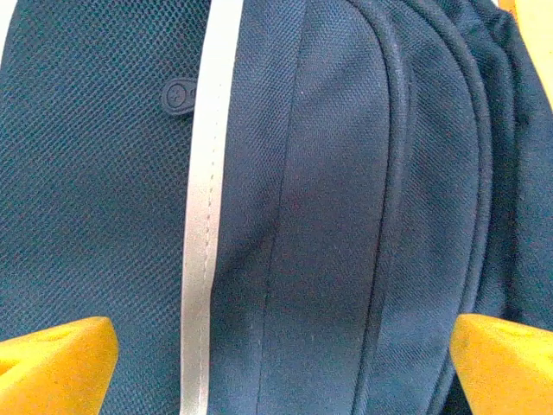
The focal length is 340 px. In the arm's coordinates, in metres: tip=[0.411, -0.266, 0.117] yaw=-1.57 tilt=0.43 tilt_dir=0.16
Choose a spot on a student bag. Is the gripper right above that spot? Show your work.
Student bag: pixel (328, 217)
Where the gripper would land: (286, 312)
Offset right in the image ≈ 0.015 m
Offset up in the image ≈ 0.031 m
Image right, in the arm's axes = (cos(yaw), sin(yaw)) = (cos(-1.57), sin(-1.57)) = (0.001, -1.000)
Image up, in the arm's axes = (-sin(yaw), cos(yaw)) = (1.000, 0.001)
Move = offset right · image right + offset up · image up = 0.015 · (0.001, -1.000) + 0.031 · (1.000, 0.001) = (0.031, -0.015) m
Goal = tip + move = (0.411, -0.266) + (0.031, -0.015) = (0.442, -0.281) m
Distance to move = √(0.031² + (-0.015)²) = 0.034 m
Lined up (within 0.02 m)? 0.034 ≥ 0.02, so no
